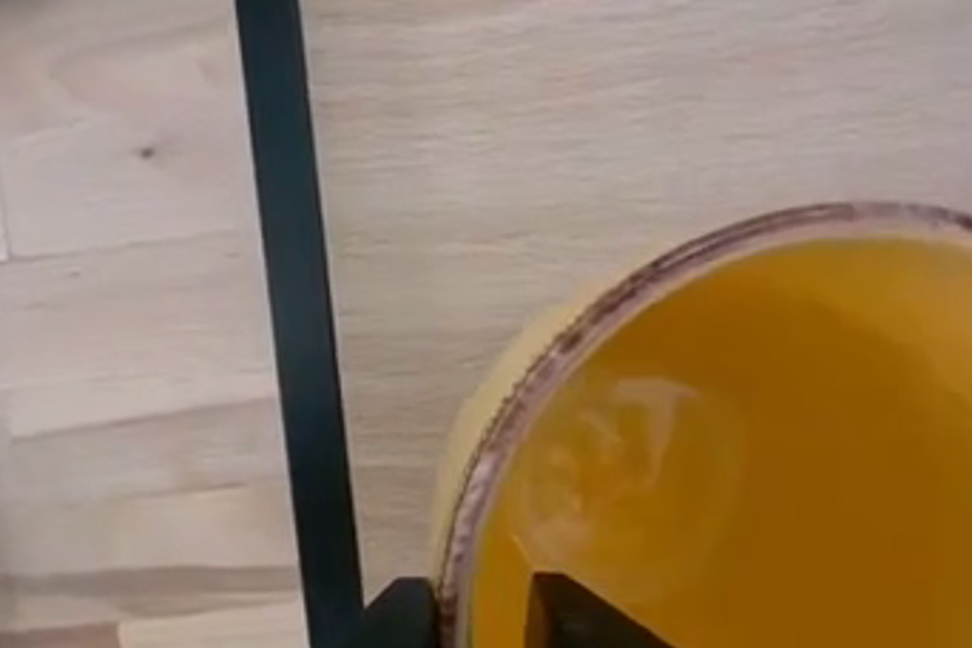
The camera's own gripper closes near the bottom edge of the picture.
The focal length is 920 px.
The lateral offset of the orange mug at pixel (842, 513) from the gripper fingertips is sixty-one millimetres to the right.
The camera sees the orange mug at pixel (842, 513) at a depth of one hundred forty-seven millimetres.
